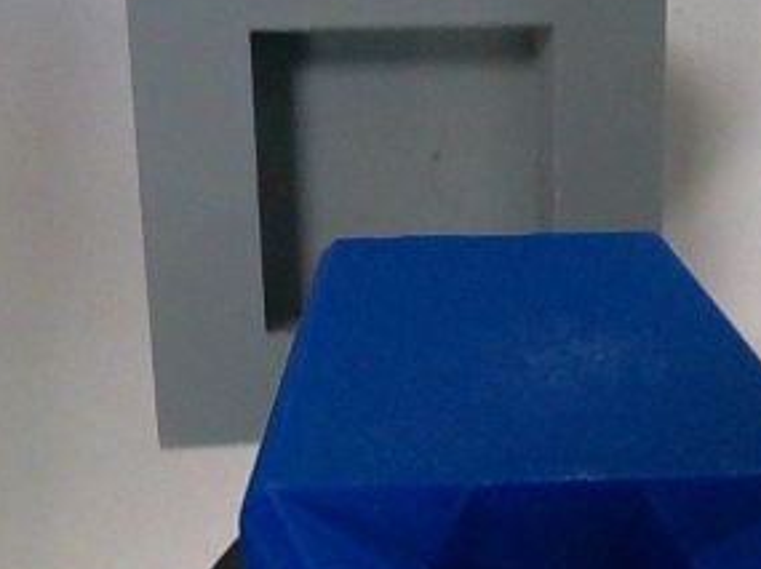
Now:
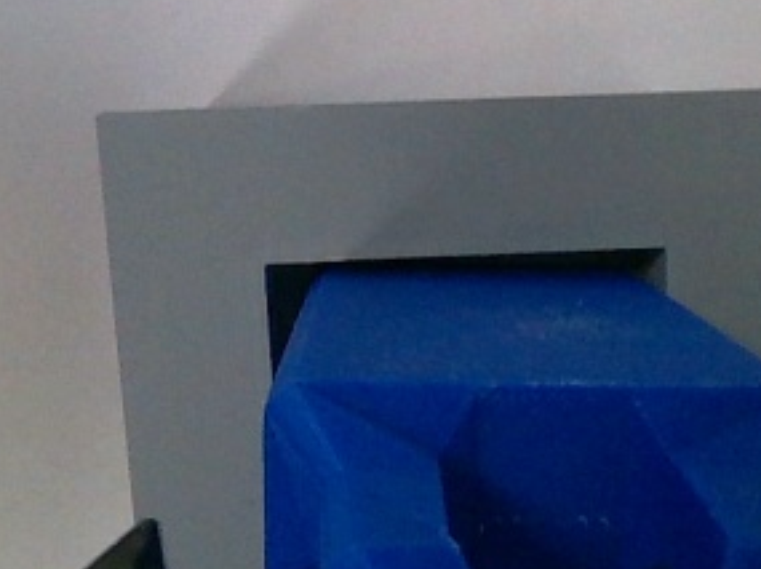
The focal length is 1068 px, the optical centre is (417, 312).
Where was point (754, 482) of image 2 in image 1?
on the gripper
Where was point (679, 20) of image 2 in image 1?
out of view
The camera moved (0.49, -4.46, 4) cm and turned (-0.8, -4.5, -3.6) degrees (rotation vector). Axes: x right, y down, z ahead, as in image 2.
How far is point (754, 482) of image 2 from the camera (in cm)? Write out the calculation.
Same point in image 1: it moves with the camera, so can't triangulate
Estimated depth: about 8.6 cm
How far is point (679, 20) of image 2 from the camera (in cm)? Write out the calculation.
Same point in image 1: out of view, so can't triangulate
Estimated depth: about 21.4 cm
